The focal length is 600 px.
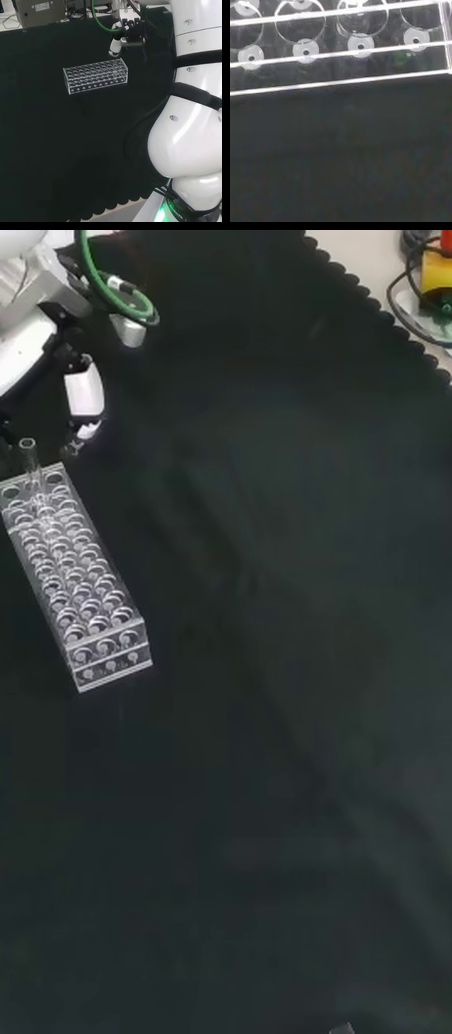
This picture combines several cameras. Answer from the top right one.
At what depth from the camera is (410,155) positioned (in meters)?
0.25

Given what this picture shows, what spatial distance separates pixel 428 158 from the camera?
9.70 inches

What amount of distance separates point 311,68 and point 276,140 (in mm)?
35

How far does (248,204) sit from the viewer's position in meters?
0.24

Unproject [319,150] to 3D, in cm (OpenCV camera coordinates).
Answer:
(-0.9, 1.6, 24.8)

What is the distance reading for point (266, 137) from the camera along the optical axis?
0.25 m

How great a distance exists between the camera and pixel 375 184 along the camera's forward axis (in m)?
0.24

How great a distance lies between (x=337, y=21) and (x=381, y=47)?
22 mm

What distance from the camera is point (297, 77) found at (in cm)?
25.6

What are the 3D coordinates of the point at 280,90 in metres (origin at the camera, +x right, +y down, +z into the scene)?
(-0.026, -0.009, 0.255)

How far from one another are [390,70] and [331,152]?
0.04 meters

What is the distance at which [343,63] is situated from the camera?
0.844ft

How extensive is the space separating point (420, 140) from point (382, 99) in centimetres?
2.4

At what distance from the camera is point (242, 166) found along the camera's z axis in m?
0.25

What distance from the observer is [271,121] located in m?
0.25

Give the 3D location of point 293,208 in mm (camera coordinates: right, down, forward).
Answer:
(-19, 40, 241)

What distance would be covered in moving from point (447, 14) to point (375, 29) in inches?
1.22

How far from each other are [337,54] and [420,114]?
0.04m
